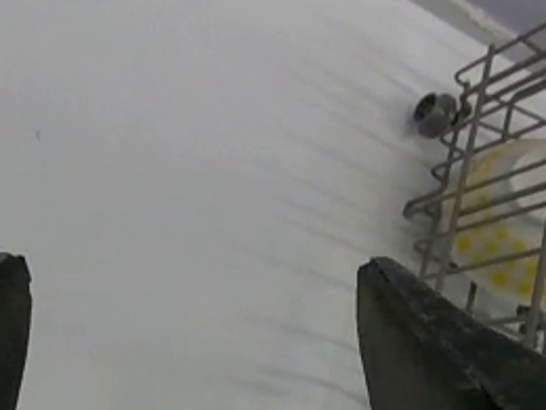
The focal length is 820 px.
From this vantage point, how far off is the point at (x=349, y=314)?
(A) 1115 millimetres
(B) 556 millimetres
(B) 556 millimetres

How far back from the lens is the point at (x=171, y=68)?
(A) 536 millimetres
(B) 344 millimetres
(C) 221 millimetres
(A) 536 millimetres

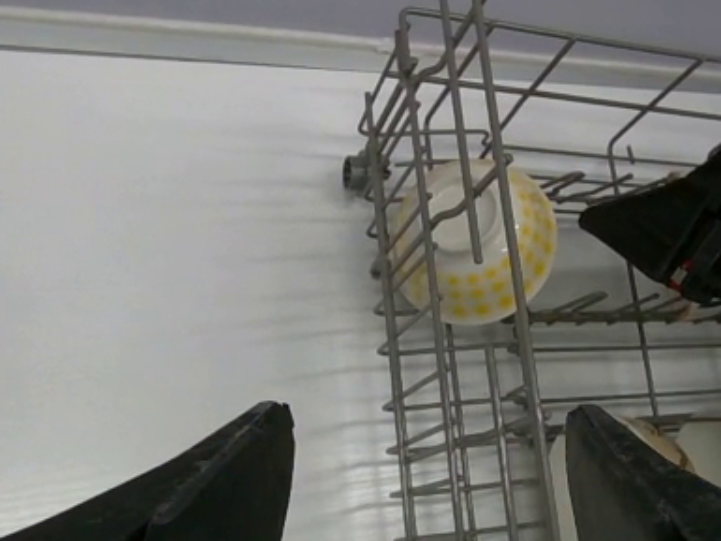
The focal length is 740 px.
From this vantage point, how far off is the point at (x=128, y=459)?
(A) 475 millimetres
(B) 780 millimetres
(A) 475 millimetres

How far back from the lens is the point at (x=77, y=92)?
(A) 342 millimetres
(B) 557 millimetres
(C) 907 millimetres
(B) 557 millimetres

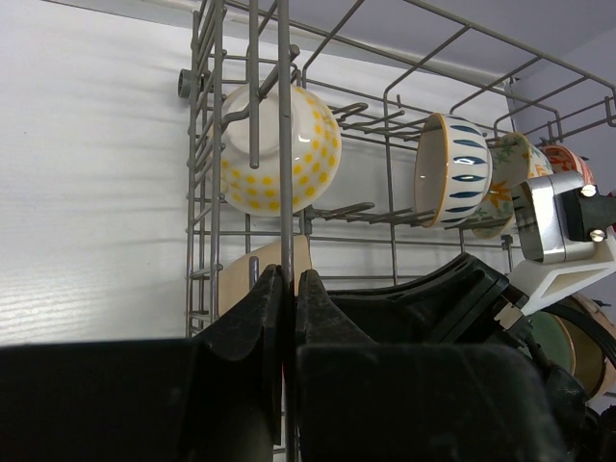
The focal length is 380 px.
From this vantage point, how far off is the point at (x=139, y=215)?
(A) 331 millimetres
(B) 664 millimetres
(C) 1331 millimetres
(A) 331 millimetres

How far back from the lens is the point at (x=97, y=331)?
(A) 139 millimetres
(B) 302 millimetres
(B) 302 millimetres

